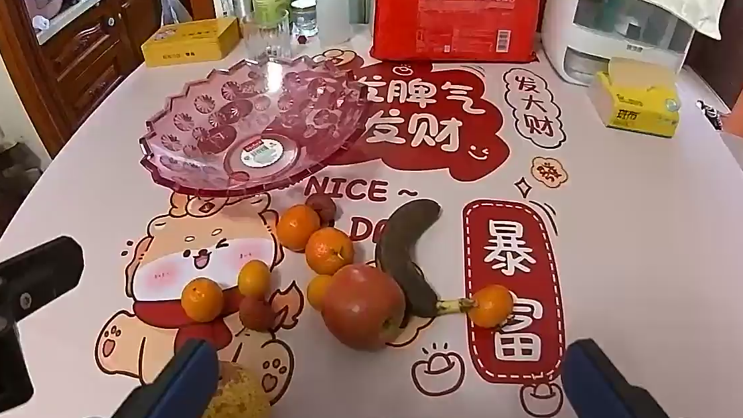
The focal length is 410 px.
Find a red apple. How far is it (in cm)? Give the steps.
Position in the image: (364, 300)
Edge pixels: (354, 348), (373, 266)
Apparent span = sqrt((373 - 354)**2 + (348 - 266)**2) = 84 px
Physical span ~ 6.5 cm
Depth = focal length * physical span / apparent span = 410 * 6.5 / 84 = 31.7 cm
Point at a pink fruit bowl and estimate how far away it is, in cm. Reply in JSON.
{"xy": [253, 128], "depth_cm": 52.2}
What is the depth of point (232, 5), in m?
0.718
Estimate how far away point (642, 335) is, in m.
0.341
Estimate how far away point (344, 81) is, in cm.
49.3
